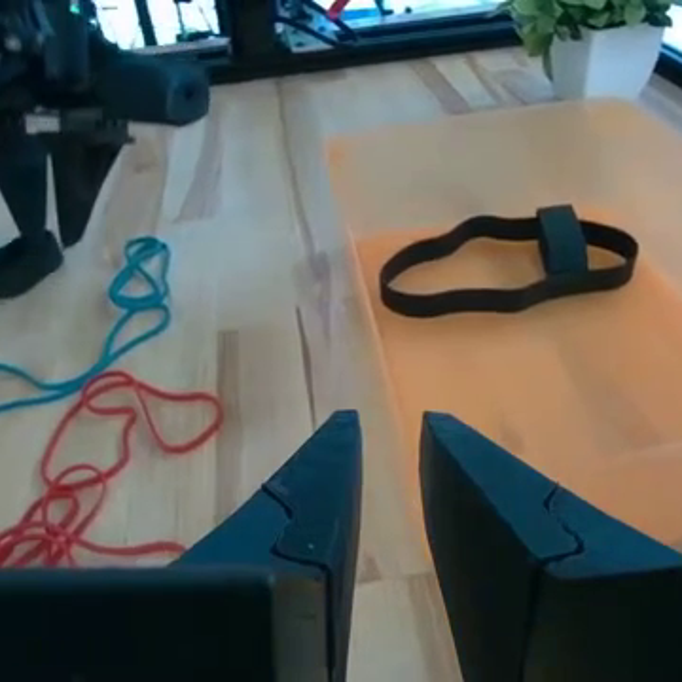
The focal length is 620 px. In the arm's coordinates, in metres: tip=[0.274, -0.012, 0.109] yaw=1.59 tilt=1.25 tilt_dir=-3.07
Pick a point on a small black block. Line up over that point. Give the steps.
Small black block: at (27, 258)
Where the gripper would land: below the picture
Offset right in the picture ~ -0.220 m
Offset up in the picture ~ 0.251 m
Picture right, in the arm's axes = (cos(yaw), sin(yaw)) = (cos(1.59), sin(1.59)) = (-0.019, 1.000)
Picture up, in the arm's axes = (-sin(yaw), cos(yaw)) = (-1.000, -0.019)
Move = offset right * picture right + offset up * picture up = -0.220 * (-0.019, 1.000) + 0.251 * (-1.000, -0.019) = (-0.247, -0.225) m
New position = tip + move = (0.274, -0.012) + (-0.247, -0.225) = (0.027, -0.237) m
Distance to move = sqrt((-0.247)**2 + (-0.225)**2) = 0.334 m
Lined up to begin with (within 0.02 m)? 0.334 >= 0.02, so no
